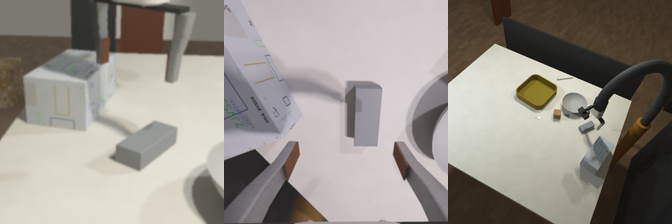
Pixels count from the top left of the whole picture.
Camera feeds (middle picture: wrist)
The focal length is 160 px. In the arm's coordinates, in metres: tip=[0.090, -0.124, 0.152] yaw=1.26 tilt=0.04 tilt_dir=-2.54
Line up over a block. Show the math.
Block: at (367, 115)
Where the gripper would land: (349, 111)
Gap right in the image ≈ 0.028 m
Gap up in the image ≈ 0.004 m
Image right, in the arm's axes = (cos(yaw), sin(yaw)) = (cos(1.26), sin(1.26)) = (0.306, 0.952)
Image up, in the arm's axes = (-sin(yaw), cos(yaw)) = (-0.952, 0.306)
Move = gap right × image right + gap up × image up = 0.028 × (0.306, 0.952) + 0.004 × (-0.952, 0.306) = (0.005, 0.028) m
New position = tip + move = (0.090, -0.124) + (0.005, 0.028) = (0.095, -0.096) m
Length of the move = √(0.005² + 0.028²) = 0.028 m
Lined up before moving (within 0.02 m)? 0.028 ≥ 0.02, so no
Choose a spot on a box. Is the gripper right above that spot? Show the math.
Box: at (240, 84)
Where the gripper would land: (349, 111)
Gap right in the image ≈ -0.114 m
Gap up in the image ≈ 0.057 m
Image right, in the arm's axes = (cos(yaw), sin(yaw)) = (cos(1.26), sin(1.26)) = (0.306, 0.952)
Image up, in the arm's axes = (-sin(yaw), cos(yaw)) = (-0.952, 0.306)
Move = gap right × image right + gap up × image up = -0.114 × (0.306, 0.952) + 0.057 × (-0.952, 0.306) = (-0.089, -0.091) m
New position = tip + move = (0.090, -0.124) + (-0.089, -0.091) = (0.001, -0.215) m
Length of the move = √((-0.089)² + (-0.091)²) = 0.127 m
Lined up (within 0.02 m)? 0.127 ≥ 0.02, so no
